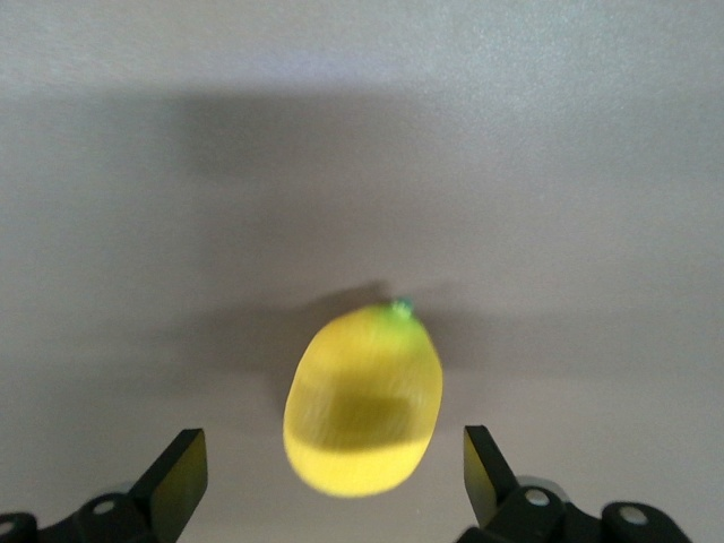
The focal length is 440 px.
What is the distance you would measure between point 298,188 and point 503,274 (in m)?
0.10

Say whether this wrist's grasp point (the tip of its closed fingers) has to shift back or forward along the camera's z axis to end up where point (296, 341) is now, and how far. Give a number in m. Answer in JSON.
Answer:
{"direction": "forward", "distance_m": 0.042}

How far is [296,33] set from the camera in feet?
0.51

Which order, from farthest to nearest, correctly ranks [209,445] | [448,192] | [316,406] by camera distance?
[209,445], [448,192], [316,406]

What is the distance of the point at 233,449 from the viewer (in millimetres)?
234

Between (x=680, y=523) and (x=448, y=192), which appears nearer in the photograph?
(x=448, y=192)

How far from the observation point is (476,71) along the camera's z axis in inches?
6.22

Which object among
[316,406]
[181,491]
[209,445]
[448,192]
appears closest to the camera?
[181,491]

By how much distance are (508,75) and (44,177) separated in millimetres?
187

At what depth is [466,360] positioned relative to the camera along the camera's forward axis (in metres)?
0.21

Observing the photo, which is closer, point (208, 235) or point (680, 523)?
point (208, 235)

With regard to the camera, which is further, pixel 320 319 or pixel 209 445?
pixel 209 445

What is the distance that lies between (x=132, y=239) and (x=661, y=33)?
0.714ft

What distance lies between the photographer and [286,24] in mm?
153

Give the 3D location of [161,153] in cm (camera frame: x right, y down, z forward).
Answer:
(-8.1, -4.8, 17.3)

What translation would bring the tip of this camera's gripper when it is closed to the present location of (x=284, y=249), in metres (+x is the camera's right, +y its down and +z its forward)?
(-0.024, -0.070, 0.024)

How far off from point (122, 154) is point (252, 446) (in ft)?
0.51

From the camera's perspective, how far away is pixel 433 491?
243 mm

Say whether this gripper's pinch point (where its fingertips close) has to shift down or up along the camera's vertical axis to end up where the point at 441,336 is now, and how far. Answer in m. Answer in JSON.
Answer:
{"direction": "up", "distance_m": 0.030}

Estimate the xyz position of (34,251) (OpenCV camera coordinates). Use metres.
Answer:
(-0.146, -0.010, 0.191)

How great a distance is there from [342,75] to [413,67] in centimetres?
2.6

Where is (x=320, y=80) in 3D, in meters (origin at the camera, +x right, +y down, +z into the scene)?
(-0.016, -0.071, 0.161)

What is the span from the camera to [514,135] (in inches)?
6.55

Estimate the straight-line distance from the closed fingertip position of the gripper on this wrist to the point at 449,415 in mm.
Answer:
80

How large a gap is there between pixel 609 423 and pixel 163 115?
250mm

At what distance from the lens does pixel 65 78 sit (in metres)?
0.16

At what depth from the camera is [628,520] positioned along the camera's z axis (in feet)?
0.31
